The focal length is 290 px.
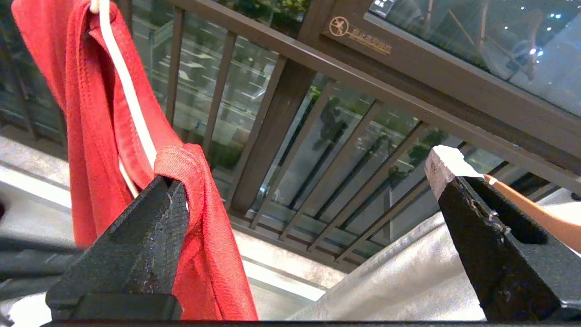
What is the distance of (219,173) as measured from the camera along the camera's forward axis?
3.453 ft

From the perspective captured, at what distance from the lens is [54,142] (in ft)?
3.598

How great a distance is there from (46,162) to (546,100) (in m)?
1.548

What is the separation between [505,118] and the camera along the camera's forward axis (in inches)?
26.29

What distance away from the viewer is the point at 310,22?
622 millimetres

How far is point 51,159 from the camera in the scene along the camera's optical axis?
108.9 centimetres

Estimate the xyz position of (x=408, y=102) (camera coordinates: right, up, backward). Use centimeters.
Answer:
(26.6, 13.8, -66.5)

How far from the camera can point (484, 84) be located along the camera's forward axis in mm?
630

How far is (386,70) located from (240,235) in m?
0.861

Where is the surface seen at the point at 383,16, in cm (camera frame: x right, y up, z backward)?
(18.7, 29.9, -59.3)

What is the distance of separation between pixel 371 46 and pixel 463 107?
10.23 inches

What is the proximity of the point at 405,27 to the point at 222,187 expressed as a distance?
802 mm

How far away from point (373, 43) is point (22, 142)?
1280 mm

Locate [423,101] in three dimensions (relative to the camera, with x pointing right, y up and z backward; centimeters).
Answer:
(30.5, 14.5, -67.8)

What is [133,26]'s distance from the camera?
0.700 metres

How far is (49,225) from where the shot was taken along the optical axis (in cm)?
115.5

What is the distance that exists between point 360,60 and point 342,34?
0.231ft

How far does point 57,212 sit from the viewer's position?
1191mm
